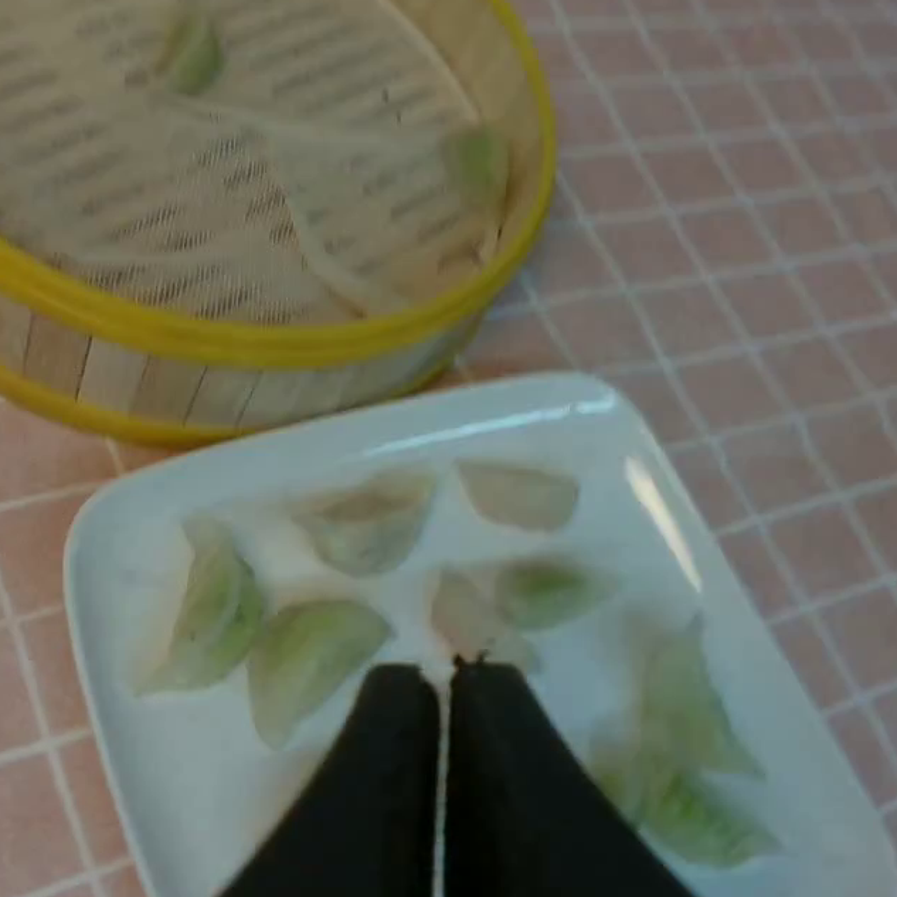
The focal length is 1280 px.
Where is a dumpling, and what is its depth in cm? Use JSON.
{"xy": [308, 648], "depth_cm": 40.5}
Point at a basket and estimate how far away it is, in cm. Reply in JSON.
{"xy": [159, 336], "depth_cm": 39.0}
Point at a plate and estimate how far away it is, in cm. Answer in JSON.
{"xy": [116, 577], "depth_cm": 39.2}
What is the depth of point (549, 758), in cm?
9.6
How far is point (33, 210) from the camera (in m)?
0.427
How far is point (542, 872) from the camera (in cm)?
8.0
